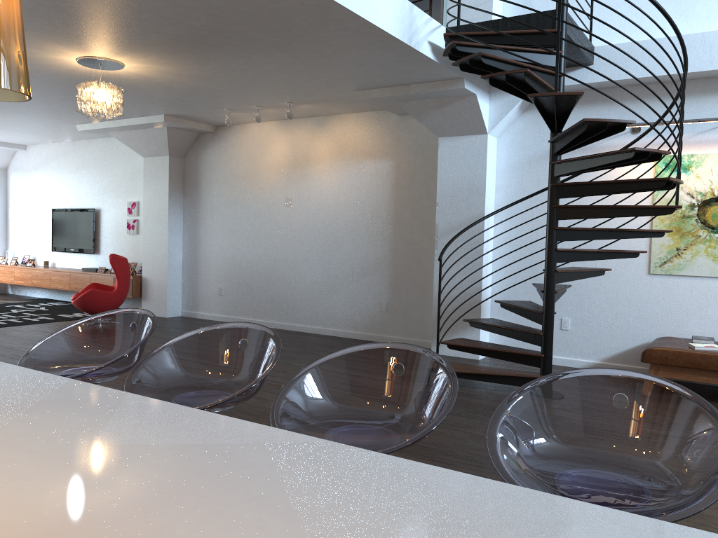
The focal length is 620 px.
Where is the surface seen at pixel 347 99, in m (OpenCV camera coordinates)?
(-0.14, -2.02, 7.43)

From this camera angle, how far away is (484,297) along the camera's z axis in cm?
708

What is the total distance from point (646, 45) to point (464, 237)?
264 cm

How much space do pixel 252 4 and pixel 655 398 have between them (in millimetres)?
3957

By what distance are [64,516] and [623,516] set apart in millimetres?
960

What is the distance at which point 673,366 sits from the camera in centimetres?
550

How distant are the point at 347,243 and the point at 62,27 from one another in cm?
428

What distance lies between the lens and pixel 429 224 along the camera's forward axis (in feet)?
25.2

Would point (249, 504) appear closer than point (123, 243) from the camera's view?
Yes

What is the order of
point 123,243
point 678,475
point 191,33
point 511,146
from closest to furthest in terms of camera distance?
point 678,475, point 191,33, point 511,146, point 123,243

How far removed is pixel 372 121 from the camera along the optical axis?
8063 millimetres

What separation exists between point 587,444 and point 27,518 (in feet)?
4.17

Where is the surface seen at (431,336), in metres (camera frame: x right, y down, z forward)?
(0.90, 0.84, 7.70)

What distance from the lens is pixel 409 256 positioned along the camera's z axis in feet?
25.7

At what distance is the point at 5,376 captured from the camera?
200 cm

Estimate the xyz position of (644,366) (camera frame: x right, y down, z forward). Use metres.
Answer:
(2.94, 1.00, 6.41)

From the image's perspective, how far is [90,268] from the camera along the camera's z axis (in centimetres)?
1088

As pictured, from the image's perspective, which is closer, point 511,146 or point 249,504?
point 249,504

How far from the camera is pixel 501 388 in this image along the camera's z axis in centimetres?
570

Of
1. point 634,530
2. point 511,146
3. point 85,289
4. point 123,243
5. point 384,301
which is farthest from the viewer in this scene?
point 123,243

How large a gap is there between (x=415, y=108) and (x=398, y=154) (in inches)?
36.0

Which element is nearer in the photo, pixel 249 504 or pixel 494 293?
pixel 249 504

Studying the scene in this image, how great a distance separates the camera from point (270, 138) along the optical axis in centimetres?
899
